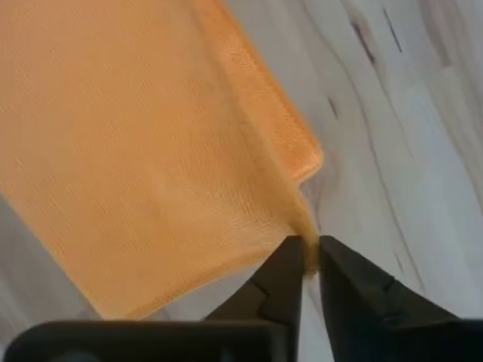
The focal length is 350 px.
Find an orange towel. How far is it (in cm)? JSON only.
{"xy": [112, 104], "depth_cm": 16.4}
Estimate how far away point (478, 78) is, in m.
0.231
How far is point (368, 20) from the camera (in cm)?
21.2
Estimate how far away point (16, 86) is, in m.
0.158
